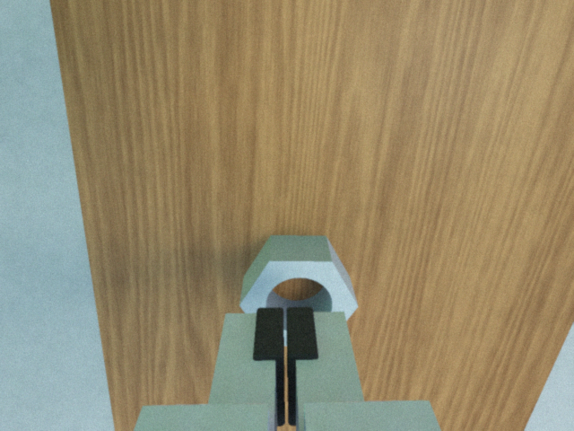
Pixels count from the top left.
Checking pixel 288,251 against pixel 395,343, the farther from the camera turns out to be pixel 395,343.
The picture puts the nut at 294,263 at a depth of 14.0 cm.
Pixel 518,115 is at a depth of 14.1 cm.
